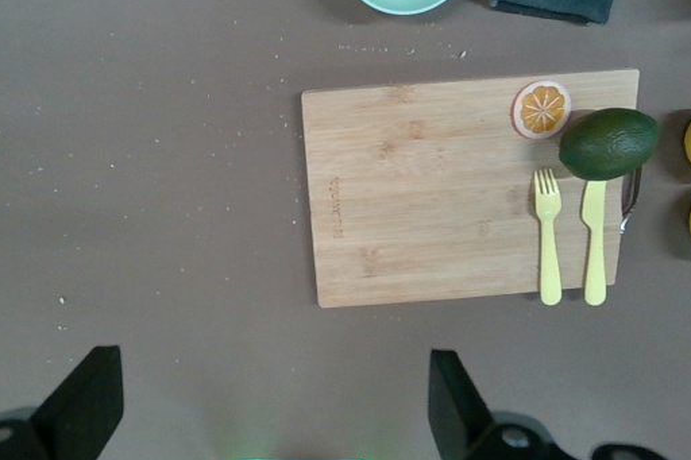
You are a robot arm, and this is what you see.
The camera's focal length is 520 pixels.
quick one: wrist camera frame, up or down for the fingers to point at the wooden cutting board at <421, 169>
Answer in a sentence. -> For pointing at the wooden cutting board at <421, 169>, the required shift in the wrist image is up.
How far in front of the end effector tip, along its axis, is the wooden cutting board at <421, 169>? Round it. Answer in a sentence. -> Along where the gripper points, the separation between its tips and the wooden cutting board at <421, 169> is 0.37 m.
